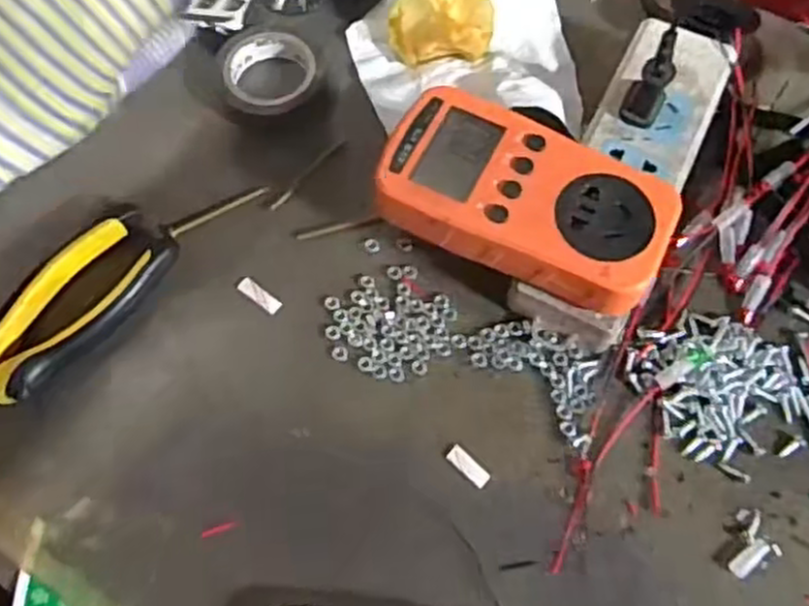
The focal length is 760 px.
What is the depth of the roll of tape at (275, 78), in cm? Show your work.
Edge pixels: (220, 72), (320, 72)
True span ≈ 5.7 cm
Apparent span = 320 − 220 = 100 px
Depth = focal length × true span ÷ apparent span = 760 × 5.7 ÷ 100 = 43.3 cm
